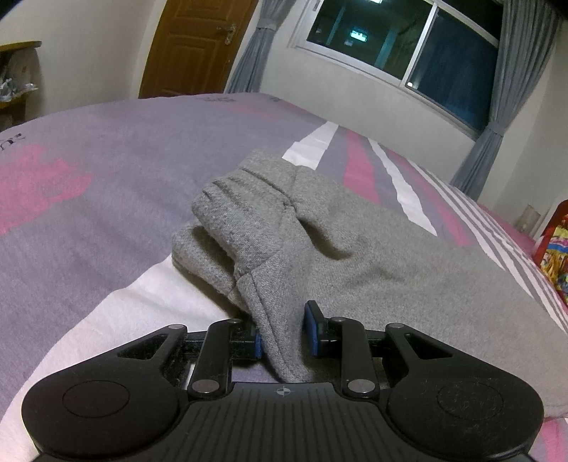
What distance is the bed sheet at pixel (107, 199) from the camera at?

0.5 feet.

Which lies at the greater depth: the brown door at pixel (192, 46) or the spot at pixel (92, 58)?

The brown door at pixel (192, 46).

How far off is the spot at pixel (129, 259) from whoever took this picture?

0.4 feet.

Please determine how far apart the spot at pixel (116, 62) and the spot at pixel (230, 68) are.

3.1 feet.

The bed sheet at pixel (107, 199) from the brown door at pixel (192, 46), distance?

7.1 feet.

closer to camera: the spot at pixel (114, 165) or the spot at pixel (230, 68)?

The spot at pixel (114, 165).

